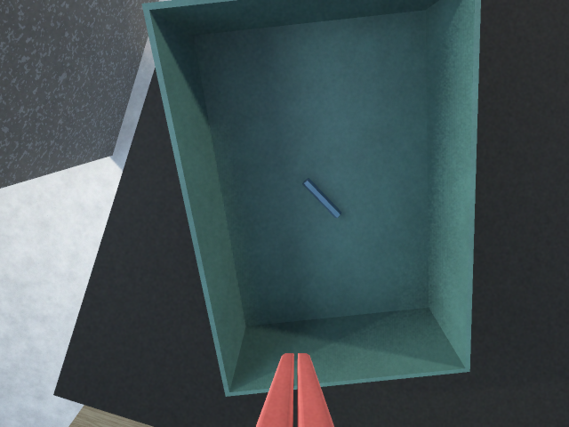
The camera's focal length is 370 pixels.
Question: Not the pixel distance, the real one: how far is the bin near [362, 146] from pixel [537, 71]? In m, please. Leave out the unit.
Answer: 0.154

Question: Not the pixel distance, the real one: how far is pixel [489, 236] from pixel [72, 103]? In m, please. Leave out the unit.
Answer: 0.885

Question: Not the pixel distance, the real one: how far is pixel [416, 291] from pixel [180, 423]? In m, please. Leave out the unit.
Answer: 0.291

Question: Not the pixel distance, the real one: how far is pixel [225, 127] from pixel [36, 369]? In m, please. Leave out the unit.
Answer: 1.540

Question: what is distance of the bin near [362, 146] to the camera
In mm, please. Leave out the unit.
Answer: 310

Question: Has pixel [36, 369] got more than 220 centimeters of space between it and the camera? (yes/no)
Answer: no

